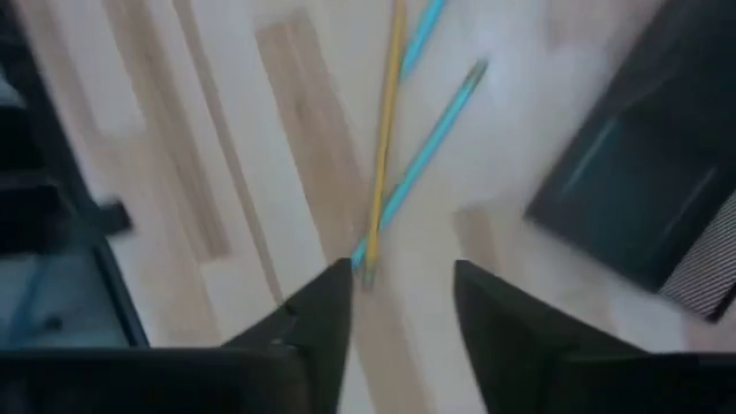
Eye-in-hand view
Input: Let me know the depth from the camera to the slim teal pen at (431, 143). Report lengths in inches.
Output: Estimated at 9 in.
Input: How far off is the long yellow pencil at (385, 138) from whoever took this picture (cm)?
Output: Estimated at 24 cm.
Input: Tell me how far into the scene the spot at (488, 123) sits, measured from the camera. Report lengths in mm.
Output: That's 240 mm.
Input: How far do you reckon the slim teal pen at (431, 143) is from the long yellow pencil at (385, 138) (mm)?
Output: I get 30 mm.
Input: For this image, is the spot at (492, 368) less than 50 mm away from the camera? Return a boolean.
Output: False
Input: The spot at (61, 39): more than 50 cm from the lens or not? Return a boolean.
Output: False
